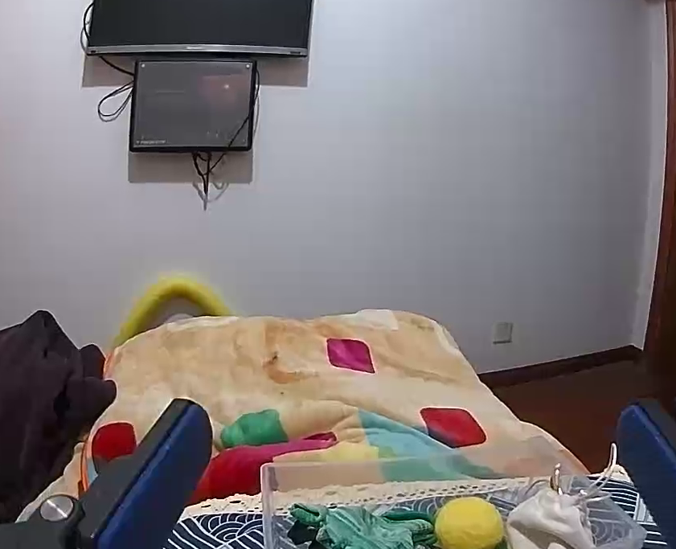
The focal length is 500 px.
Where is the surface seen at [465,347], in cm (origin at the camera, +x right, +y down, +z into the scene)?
(51.6, 30.0, 195.3)

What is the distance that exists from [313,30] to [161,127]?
0.60m

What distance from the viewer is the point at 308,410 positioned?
0.70 metres

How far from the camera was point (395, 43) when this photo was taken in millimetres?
1606

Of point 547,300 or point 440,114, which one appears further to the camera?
point 547,300

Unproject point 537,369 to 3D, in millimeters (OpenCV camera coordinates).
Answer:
(890, 436, 2076)

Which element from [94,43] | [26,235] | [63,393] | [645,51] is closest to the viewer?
[63,393]

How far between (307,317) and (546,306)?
1053 millimetres

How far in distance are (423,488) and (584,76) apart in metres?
2.01

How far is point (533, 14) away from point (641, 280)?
4.636 ft

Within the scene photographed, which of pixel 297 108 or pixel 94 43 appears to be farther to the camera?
pixel 297 108

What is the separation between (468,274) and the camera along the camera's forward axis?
1882 mm

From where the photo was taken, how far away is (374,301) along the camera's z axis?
1801 millimetres

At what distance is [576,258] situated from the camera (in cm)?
202.1

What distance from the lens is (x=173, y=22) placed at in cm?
133.8

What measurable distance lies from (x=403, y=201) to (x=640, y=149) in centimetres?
128.4

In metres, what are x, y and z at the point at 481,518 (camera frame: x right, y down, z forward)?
(0.095, 0.171, 0.305)

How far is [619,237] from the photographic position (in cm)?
207.5

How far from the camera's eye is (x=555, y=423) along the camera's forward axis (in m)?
1.70

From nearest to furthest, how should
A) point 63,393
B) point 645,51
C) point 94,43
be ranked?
point 63,393 → point 94,43 → point 645,51

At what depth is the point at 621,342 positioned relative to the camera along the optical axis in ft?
7.31

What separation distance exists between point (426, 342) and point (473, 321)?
40.09 inches

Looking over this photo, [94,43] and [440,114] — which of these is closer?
[94,43]
